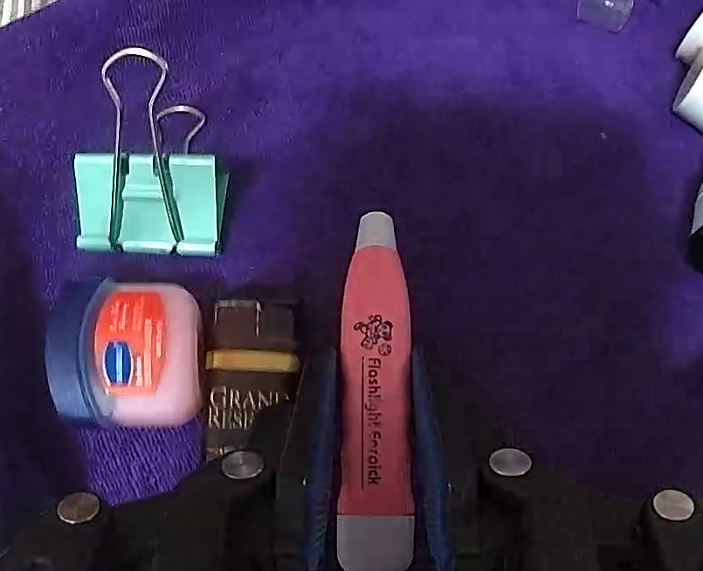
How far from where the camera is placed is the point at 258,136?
0.159 metres

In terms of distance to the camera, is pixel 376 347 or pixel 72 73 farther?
pixel 72 73

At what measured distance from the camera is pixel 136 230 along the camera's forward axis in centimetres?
13.5

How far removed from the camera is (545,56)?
18.3 centimetres

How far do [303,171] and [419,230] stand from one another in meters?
0.038

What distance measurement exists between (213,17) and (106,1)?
38mm

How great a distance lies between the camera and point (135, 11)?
0.148 metres

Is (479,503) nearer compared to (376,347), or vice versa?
(479,503)

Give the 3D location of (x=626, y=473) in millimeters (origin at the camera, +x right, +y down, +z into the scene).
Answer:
(71, 51, 122)

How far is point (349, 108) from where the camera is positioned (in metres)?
0.165

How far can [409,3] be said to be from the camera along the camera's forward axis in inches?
7.36

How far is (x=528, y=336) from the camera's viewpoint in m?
0.137

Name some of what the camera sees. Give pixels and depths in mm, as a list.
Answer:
- small Vaseline jar (127, 361): 110 mm
- mint binder clip (149, 200): 133 mm
- pink flashlight pen (376, 388): 116 mm
- dark chocolate bar (254, 370): 120 mm

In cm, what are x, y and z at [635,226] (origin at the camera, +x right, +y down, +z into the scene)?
(9.0, -1.7, 15.3)

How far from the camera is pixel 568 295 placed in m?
0.142

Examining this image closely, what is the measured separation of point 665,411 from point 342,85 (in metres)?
0.143

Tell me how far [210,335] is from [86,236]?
4.9 centimetres

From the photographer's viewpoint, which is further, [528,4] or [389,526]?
[528,4]
